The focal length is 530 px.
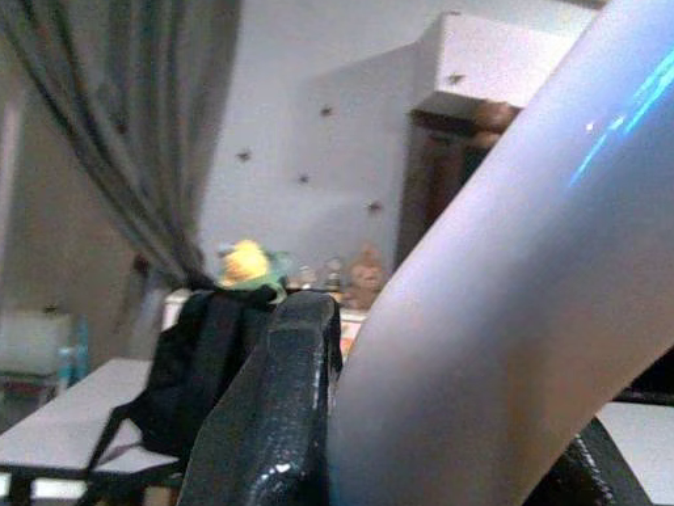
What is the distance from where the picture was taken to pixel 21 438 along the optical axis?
31.60 inches

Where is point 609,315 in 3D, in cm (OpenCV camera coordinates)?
(3.4, 0.8, 6.5)

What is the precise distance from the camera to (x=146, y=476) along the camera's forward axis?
73.0 cm

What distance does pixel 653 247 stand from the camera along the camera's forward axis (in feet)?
0.206

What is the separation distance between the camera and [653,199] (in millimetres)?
62

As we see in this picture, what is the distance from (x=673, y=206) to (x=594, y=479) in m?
0.033

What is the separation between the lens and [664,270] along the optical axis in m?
0.064

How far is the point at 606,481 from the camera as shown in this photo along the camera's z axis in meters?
0.061

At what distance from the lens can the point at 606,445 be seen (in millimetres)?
67

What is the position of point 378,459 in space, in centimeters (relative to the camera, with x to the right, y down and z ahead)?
(0.5, 2.3, 5.8)

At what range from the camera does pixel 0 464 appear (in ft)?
2.351

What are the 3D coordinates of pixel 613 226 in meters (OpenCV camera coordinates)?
(0.033, -0.003, 0.063)

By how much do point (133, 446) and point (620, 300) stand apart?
85.6 cm

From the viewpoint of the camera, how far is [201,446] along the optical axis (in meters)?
0.064

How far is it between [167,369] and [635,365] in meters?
0.805

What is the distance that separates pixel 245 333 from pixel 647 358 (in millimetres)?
682
